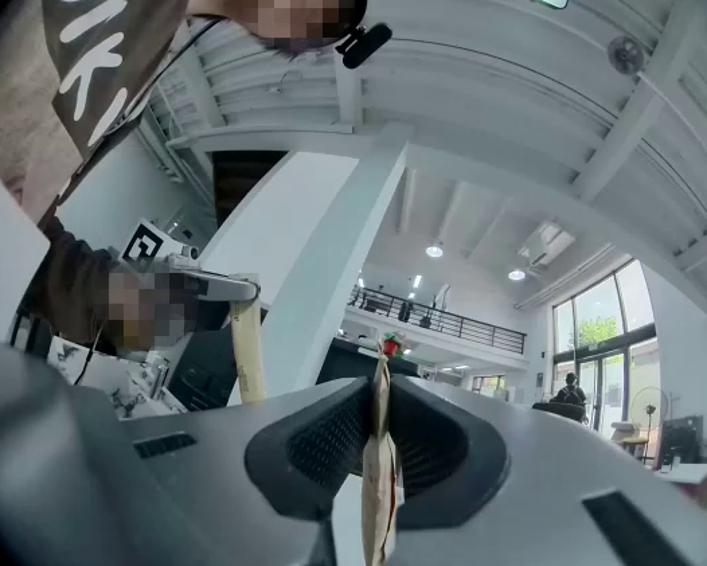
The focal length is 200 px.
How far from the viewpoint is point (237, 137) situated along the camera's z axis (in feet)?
5.286

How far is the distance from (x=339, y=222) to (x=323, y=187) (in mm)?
803

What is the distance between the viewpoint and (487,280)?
6.827m

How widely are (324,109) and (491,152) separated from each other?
1.381 metres

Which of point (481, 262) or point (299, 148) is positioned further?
point (481, 262)

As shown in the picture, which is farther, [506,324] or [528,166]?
[506,324]

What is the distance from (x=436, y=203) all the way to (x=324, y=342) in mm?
6187

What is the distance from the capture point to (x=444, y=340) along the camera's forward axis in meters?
6.354

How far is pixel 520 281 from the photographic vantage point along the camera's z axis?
6.228 metres

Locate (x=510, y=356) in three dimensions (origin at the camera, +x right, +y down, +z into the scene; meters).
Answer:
(5.280, 2.620, 5.542)

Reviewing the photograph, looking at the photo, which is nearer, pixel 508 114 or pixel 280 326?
pixel 280 326

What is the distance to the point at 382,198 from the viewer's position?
100.2cm

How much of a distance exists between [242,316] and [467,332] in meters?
7.561

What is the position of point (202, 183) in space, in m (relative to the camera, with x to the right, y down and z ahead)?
(-2.293, -1.439, 2.528)

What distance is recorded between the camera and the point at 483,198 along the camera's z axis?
465.7 centimetres

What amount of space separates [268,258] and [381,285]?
23.488 ft

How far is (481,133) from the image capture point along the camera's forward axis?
3.588 feet

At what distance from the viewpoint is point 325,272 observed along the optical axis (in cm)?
77.7

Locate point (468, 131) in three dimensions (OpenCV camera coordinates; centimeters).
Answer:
(81.8, -112.8, 112.6)

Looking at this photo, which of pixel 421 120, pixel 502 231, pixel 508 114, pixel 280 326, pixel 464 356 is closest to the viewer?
pixel 280 326

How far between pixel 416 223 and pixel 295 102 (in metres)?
6.074

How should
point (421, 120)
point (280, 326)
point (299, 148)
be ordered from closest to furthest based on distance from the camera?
point (280, 326) → point (421, 120) → point (299, 148)

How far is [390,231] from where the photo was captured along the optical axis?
7835 millimetres
